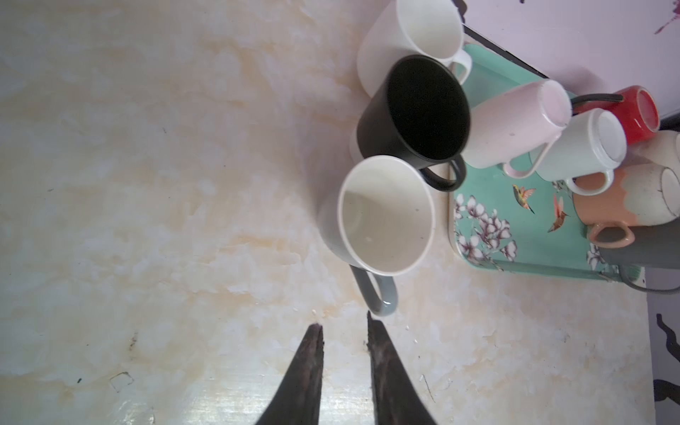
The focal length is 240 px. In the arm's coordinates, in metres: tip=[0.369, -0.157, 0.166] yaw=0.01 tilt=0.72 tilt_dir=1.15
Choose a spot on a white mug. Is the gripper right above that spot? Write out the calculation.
White mug: pixel (589, 149)
Spot straight below the gripper: (288, 284)
Gap right in the image ≈ 0.382 m
Gap up in the image ≈ 0.150 m
Image right, in the arm's axes = (cos(yaw), sin(yaw)) = (cos(0.01), sin(0.01)) = (1.000, 0.010)
Image up, in the arm's axes = (-sin(yaw), cos(yaw)) = (-0.010, 1.000)
Move = gap right * image right + gap up * image up = 0.382 * (1.000, 0.010) + 0.150 * (-0.010, 1.000) = (0.381, 0.154) m
New position = tip + move = (0.369, -0.157) + (0.381, 0.154) = (0.750, -0.003) m
Length of the move = sqrt(0.381^2 + 0.154^2) = 0.411 m
Lined up (within 0.02 m)? 0.411 >= 0.02, so no
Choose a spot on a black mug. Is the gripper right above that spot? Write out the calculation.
Black mug: pixel (423, 120)
Spot straight below the gripper: (288, 284)
Gap right in the image ≈ 0.126 m
Gap up in the image ≈ 0.155 m
Image right, in the arm's axes = (cos(yaw), sin(yaw)) = (cos(0.01), sin(0.01)) = (1.000, 0.010)
Image up, in the arm's axes = (-sin(yaw), cos(yaw)) = (-0.010, 1.000)
Move = gap right * image right + gap up * image up = 0.126 * (1.000, 0.010) + 0.155 * (-0.010, 1.000) = (0.124, 0.156) m
New position = tip + move = (0.369, -0.157) + (0.124, 0.156) = (0.493, -0.001) m
Length of the move = sqrt(0.124^2 + 0.156^2) = 0.199 m
Lined up (within 0.02 m)? 0.199 >= 0.02, so no
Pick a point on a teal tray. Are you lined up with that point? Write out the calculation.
Teal tray: pixel (501, 238)
Spot straight below the gripper: (288, 284)
Gap right in the image ≈ 0.300 m
Gap up in the image ≈ 0.043 m
Image right, in the arm's axes = (cos(yaw), sin(yaw)) = (cos(0.01), sin(0.01)) = (1.000, 0.010)
Image up, in the arm's axes = (-sin(yaw), cos(yaw)) = (-0.010, 1.000)
Move = gap right * image right + gap up * image up = 0.300 * (1.000, 0.010) + 0.043 * (-0.010, 1.000) = (0.300, 0.046) m
New position = tip + move = (0.369, -0.157) + (0.300, 0.046) = (0.669, -0.111) m
Length of the move = sqrt(0.300^2 + 0.046^2) = 0.304 m
Lined up (within 0.02 m)? 0.304 >= 0.02, so no
